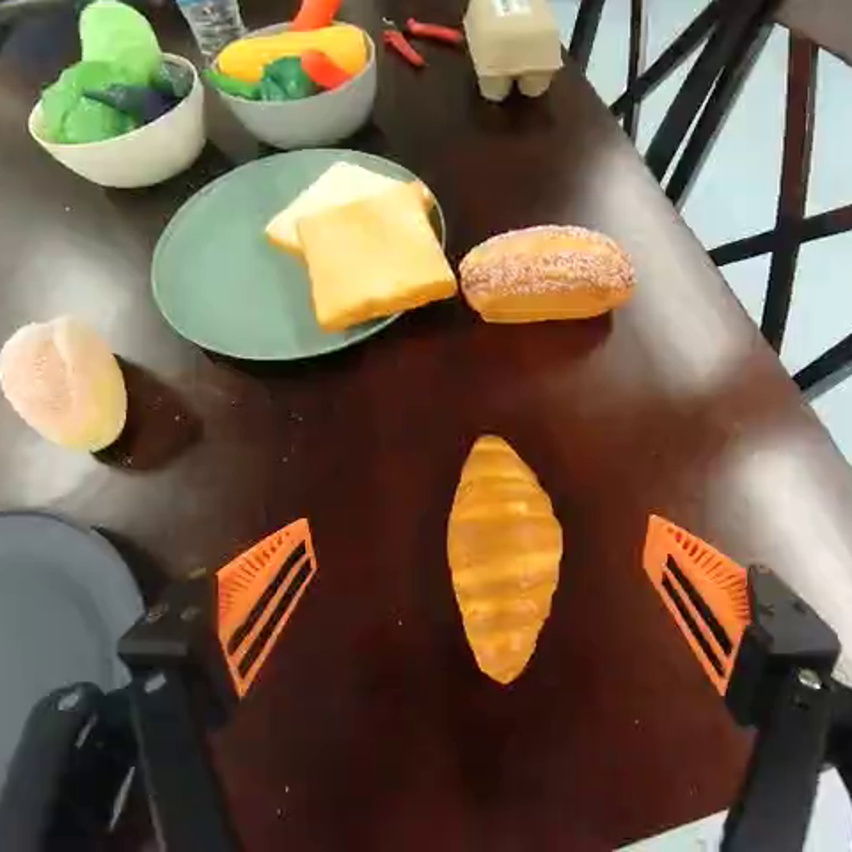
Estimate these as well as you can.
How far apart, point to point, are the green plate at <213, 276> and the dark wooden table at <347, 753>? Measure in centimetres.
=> Close to 37.6cm.
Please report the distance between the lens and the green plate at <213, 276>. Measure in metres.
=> Approximately 0.364m.
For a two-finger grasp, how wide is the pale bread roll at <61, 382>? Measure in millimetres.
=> Best guess: 96mm.
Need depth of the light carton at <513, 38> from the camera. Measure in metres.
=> 0.442m, roughly.
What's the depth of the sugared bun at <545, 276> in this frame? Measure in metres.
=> About 0.305m.
